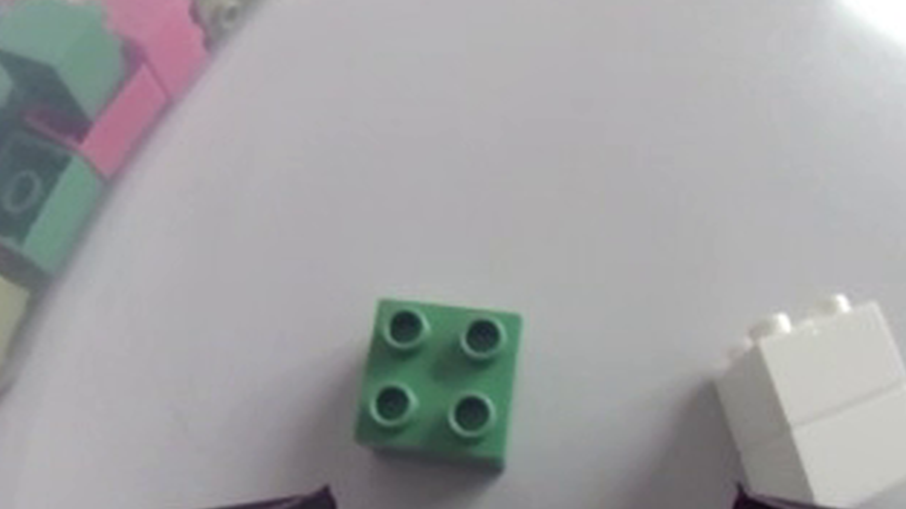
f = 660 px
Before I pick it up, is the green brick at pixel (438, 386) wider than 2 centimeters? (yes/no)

Yes

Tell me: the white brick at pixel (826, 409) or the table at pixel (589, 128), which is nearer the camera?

Pretty sure it's the white brick.

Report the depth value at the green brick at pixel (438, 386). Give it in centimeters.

The camera is 13.2 centimeters from the green brick at pixel (438, 386).

